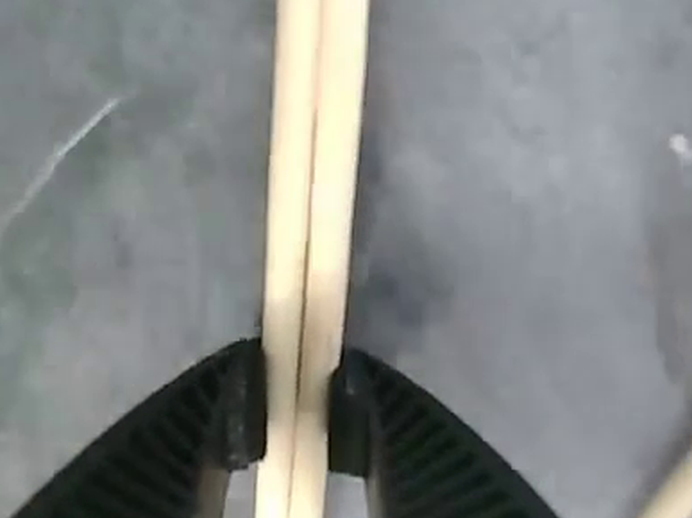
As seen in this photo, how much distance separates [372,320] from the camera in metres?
0.124

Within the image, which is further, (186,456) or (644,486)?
(644,486)

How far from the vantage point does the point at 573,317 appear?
123 mm

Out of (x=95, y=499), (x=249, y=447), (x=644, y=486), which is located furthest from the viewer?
(x=644, y=486)

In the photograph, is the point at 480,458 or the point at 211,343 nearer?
the point at 480,458

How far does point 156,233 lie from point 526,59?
0.057 metres

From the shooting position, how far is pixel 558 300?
122 millimetres

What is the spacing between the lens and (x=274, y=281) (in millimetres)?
117

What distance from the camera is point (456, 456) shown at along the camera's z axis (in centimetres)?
10.2

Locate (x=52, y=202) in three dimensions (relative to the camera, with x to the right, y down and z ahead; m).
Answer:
(-0.042, -0.008, 0.115)

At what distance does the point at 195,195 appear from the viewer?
11.5 cm

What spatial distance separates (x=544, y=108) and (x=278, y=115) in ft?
0.118

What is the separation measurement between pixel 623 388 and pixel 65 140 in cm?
9.3

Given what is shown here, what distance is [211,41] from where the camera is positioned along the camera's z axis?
105mm

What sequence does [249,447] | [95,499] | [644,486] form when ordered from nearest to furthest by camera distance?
[95,499], [249,447], [644,486]

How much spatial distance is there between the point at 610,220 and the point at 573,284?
1.1 cm

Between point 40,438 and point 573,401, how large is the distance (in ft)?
0.286

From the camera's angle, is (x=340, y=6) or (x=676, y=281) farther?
(x=676, y=281)

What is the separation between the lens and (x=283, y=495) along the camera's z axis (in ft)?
0.423

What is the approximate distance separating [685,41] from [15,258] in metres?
0.098

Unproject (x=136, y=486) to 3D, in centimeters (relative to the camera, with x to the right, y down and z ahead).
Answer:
(-2.4, 2.6, 9.5)

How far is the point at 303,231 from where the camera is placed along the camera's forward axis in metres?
0.113

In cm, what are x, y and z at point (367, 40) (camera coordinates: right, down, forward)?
(0.3, -2.9, 10.4)
